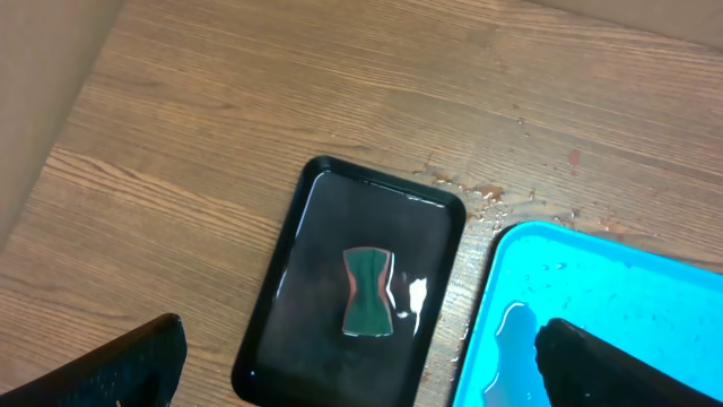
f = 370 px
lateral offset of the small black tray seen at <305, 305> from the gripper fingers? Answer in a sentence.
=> In the left-right direction, the small black tray seen at <305, 305> is displaced from the claw by 7 cm to the left.
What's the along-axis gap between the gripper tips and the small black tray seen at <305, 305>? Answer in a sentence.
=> Looking down the gripper's axis, the fingertips are behind the small black tray seen at <305, 305> by 25 cm.
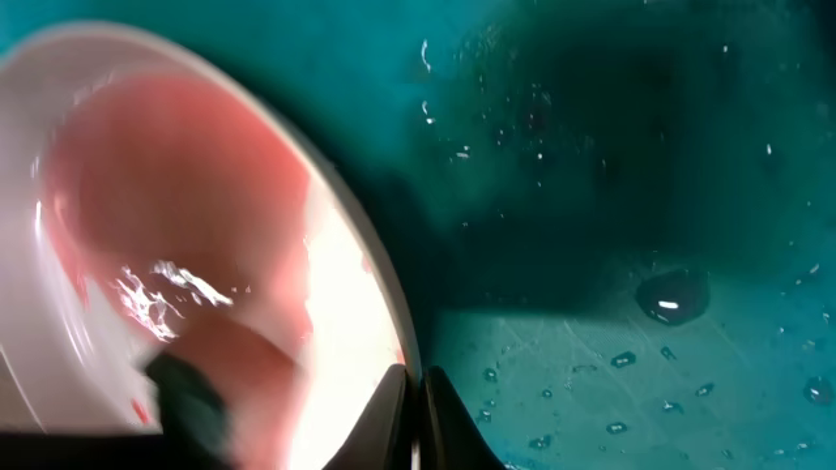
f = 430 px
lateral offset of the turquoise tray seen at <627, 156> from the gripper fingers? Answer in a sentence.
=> In the left-right direction, the turquoise tray seen at <627, 156> is displaced from the claw by 4 cm to the right.
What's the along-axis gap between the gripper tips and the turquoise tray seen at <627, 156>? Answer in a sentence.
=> Looking down the gripper's axis, the fingertips are behind the turquoise tray seen at <627, 156> by 1 cm.
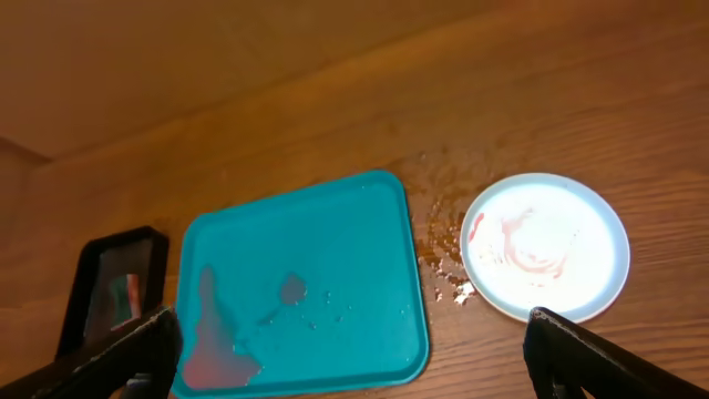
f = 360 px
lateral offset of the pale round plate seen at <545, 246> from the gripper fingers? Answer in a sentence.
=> In the left-right direction, the pale round plate seen at <545, 246> is displaced from the claw by 24 cm to the right.
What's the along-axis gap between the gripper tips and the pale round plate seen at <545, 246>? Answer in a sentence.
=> Looking down the gripper's axis, the fingertips are behind the pale round plate seen at <545, 246> by 31 cm.
